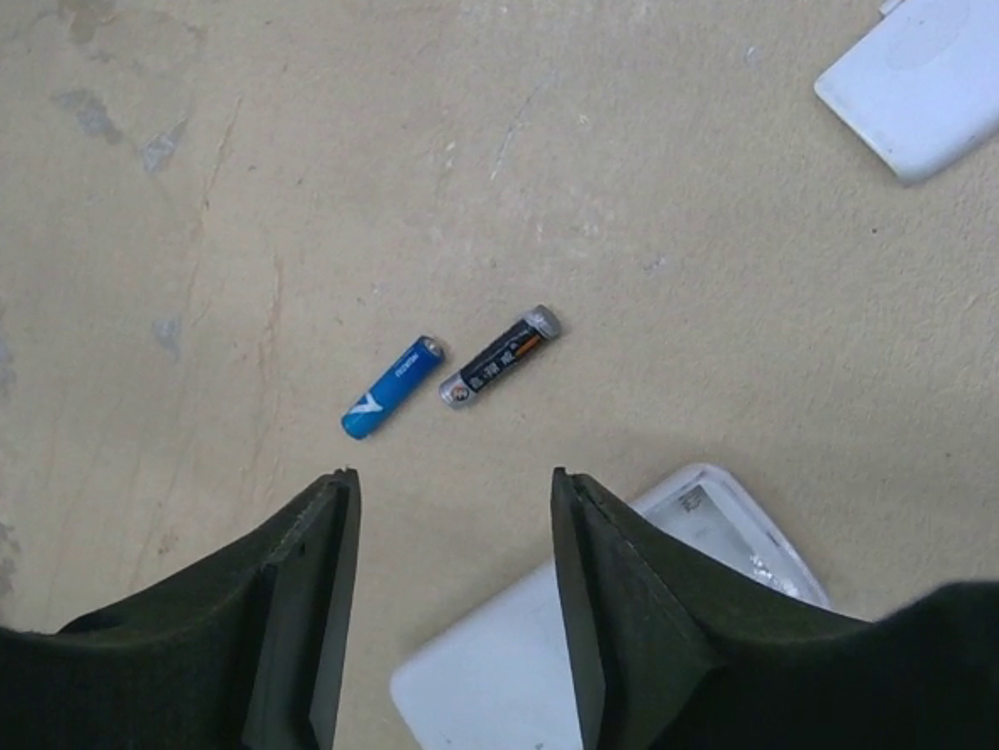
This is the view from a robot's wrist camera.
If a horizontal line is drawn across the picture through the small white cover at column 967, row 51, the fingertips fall below it.
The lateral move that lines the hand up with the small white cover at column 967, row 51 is 11 cm right.
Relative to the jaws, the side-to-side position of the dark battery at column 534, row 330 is 2 cm right.
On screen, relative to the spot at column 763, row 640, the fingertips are higher.
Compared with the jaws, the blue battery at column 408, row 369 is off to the left.
